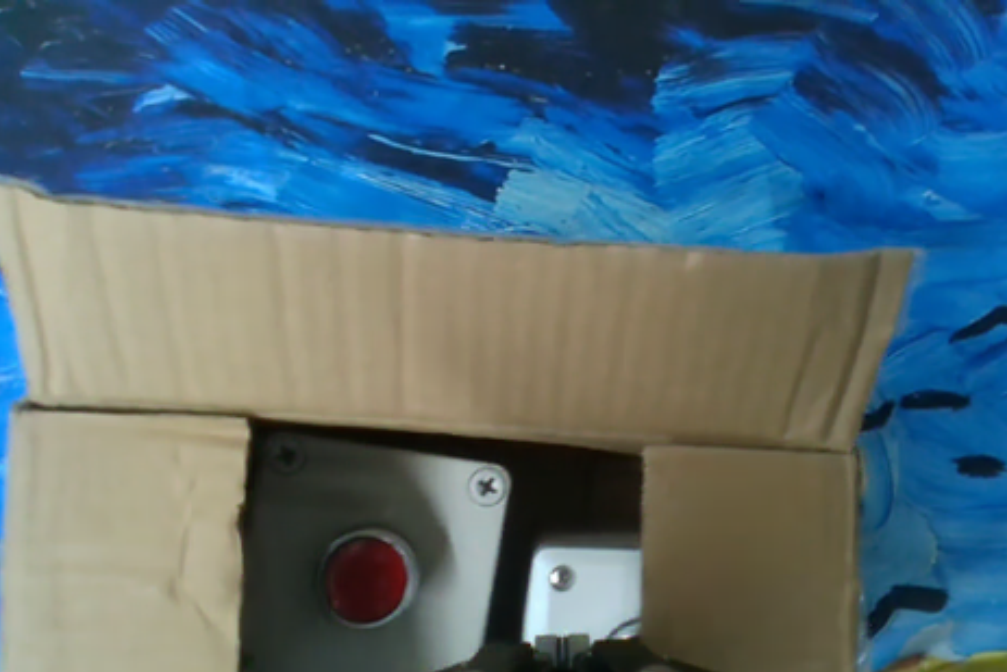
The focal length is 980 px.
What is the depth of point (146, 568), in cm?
23.6
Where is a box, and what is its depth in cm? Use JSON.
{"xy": [209, 322], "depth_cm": 22.6}
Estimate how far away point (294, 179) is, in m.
0.384
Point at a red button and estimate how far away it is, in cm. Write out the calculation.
Pixel: (368, 575)
Opposite edges: (368, 536), (368, 625)
Size in pixels = 625 - 536 = 89 px
Real size ≈ 2.5 cm
Depth = focal length * real size / size in pixels = 980 * 2.5 / 89 = 27.5 cm
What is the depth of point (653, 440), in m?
0.246
